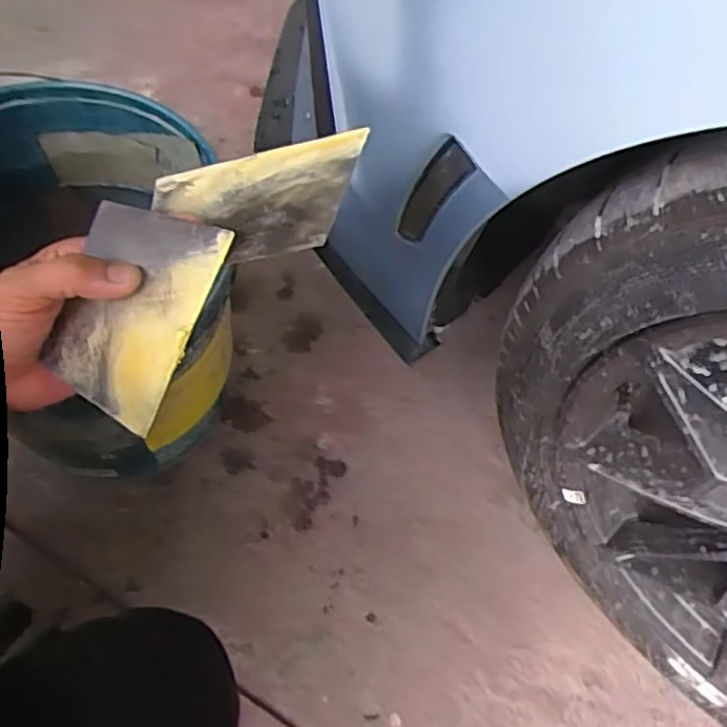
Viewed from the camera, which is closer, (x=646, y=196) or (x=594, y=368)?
(x=646, y=196)

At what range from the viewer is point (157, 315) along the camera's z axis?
39.6 cm

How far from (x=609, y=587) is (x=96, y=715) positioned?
520mm

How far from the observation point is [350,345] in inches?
36.57

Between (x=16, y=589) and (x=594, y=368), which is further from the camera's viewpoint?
(x=16, y=589)

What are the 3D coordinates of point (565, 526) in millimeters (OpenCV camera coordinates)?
(199, 161, 688)

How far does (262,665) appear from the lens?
2.398 ft

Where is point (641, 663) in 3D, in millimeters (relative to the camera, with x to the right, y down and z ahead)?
(298, 322, 749)

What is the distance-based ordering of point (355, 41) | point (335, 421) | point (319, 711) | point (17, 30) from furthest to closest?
point (17, 30), point (335, 421), point (319, 711), point (355, 41)

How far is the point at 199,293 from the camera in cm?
39.2

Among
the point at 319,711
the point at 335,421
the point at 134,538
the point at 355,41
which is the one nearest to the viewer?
the point at 355,41

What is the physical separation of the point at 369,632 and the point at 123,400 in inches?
18.73

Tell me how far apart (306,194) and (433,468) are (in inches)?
20.21

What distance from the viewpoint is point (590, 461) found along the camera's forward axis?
0.594 meters

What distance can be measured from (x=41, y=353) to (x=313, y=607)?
466mm

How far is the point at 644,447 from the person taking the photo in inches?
22.31

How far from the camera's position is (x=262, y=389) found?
2.921 feet

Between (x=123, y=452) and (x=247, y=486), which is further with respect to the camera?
(x=247, y=486)

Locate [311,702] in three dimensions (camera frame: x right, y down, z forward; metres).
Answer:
(-0.054, 0.349, 0.718)

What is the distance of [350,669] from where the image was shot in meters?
0.738

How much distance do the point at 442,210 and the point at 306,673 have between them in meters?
0.506

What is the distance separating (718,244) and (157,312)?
0.310 m

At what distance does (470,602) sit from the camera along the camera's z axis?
77.8 centimetres
